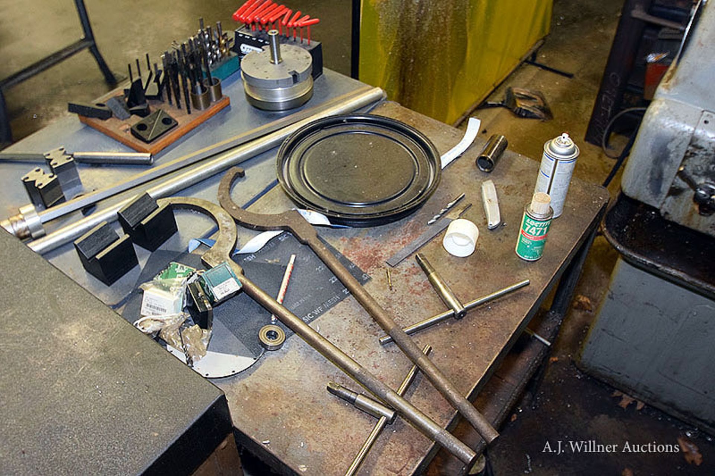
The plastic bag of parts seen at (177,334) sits 1.36 metres from the camera.
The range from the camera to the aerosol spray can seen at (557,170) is 1.49 metres.
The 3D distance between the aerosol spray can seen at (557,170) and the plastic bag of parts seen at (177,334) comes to 0.68 metres.
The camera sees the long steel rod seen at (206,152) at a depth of 1.65 metres.
